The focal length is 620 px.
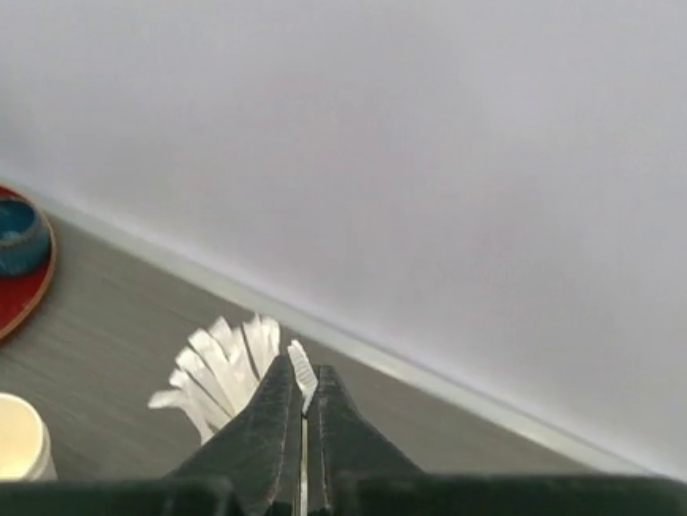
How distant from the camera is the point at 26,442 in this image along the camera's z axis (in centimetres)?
45.2

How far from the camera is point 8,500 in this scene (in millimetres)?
32

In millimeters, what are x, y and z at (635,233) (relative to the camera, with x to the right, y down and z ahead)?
(231, -19, 503)

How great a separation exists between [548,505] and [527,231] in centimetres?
53.3

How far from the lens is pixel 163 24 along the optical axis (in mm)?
568

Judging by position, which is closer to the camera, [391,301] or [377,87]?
[377,87]

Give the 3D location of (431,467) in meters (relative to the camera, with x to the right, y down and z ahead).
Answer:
(0.089, 0.214, 0.623)

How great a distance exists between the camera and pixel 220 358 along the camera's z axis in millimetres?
429

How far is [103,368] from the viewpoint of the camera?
643 mm

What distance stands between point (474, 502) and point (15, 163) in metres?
0.907

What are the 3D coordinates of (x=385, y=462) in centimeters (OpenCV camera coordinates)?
(0.6, 2.8, 8.3)

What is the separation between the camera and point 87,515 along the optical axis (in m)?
0.032

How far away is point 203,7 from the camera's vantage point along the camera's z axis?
0.538m

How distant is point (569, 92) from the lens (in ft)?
1.499

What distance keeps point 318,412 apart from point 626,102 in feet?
1.366

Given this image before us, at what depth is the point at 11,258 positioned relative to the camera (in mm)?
672

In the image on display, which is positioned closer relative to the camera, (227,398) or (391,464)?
(391,464)

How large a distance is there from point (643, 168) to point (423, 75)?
17.8 centimetres

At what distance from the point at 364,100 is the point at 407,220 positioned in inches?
4.86

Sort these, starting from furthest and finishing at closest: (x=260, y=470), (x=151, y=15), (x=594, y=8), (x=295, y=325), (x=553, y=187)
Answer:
(x=295, y=325)
(x=151, y=15)
(x=553, y=187)
(x=594, y=8)
(x=260, y=470)

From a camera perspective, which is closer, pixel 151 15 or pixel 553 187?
pixel 553 187

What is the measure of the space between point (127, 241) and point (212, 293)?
0.458 feet

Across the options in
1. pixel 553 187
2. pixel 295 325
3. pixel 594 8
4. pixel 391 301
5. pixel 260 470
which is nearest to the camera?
pixel 260 470
